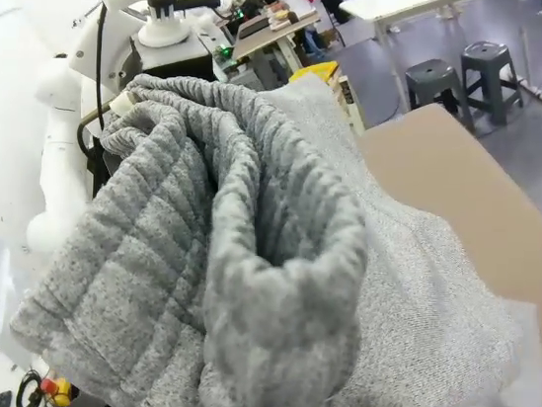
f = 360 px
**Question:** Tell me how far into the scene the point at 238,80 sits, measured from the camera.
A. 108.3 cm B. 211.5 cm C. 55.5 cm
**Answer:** B.

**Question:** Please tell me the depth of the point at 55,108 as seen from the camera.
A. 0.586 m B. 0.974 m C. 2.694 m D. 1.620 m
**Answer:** A.

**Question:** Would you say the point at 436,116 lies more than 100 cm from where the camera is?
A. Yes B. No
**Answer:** B.

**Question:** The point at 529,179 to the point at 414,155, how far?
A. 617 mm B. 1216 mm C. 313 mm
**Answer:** B.

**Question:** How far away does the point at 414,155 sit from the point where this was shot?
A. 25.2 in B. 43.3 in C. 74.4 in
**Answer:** A.

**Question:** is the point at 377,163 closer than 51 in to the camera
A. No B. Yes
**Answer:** B.

